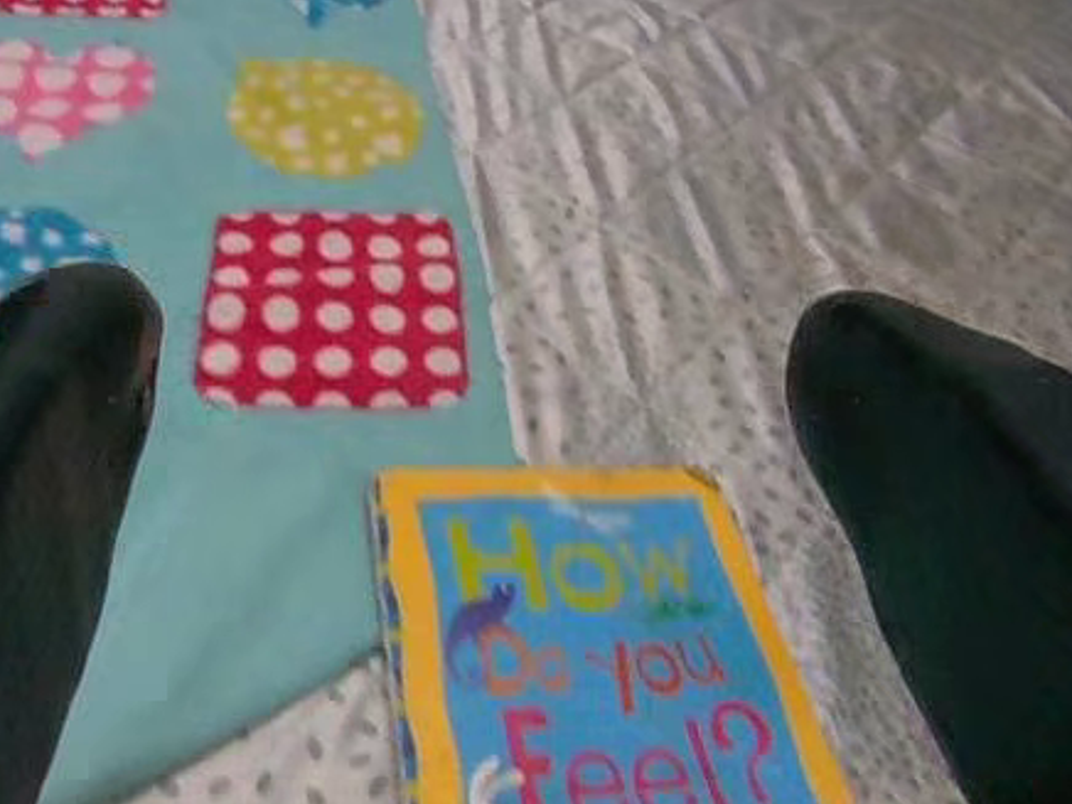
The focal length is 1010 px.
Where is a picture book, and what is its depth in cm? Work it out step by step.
Location: (613, 665)
Endpoints: (393, 666), (794, 662)
Size in pixels = sqrt((794 - 393)**2 + (666 - 662)**2) = 401 px
Physical size ~ 16.6 cm
Distance = focal length * physical size / size in pixels = 1010 * 16.6 / 401 = 41.8 cm
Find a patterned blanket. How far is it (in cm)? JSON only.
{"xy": [57, 148], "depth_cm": 59.2}
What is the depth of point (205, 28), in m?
0.704
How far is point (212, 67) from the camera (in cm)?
67.1
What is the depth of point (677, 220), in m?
0.619
